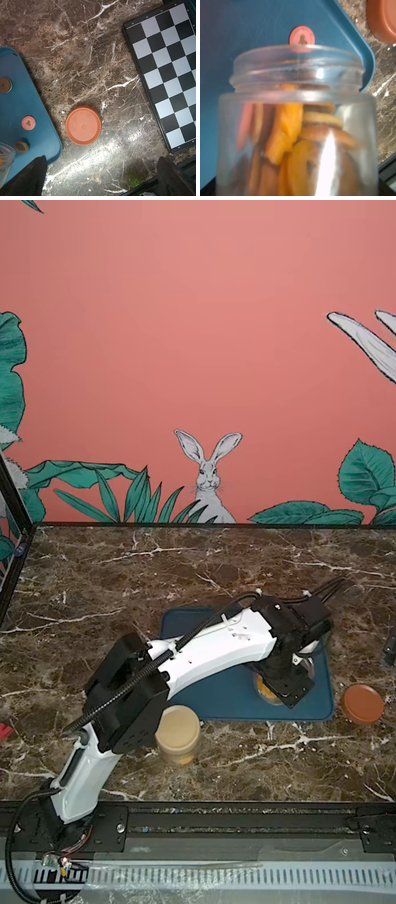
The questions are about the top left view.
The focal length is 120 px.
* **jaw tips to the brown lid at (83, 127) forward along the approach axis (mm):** 145
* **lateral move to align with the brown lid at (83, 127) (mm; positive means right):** -40
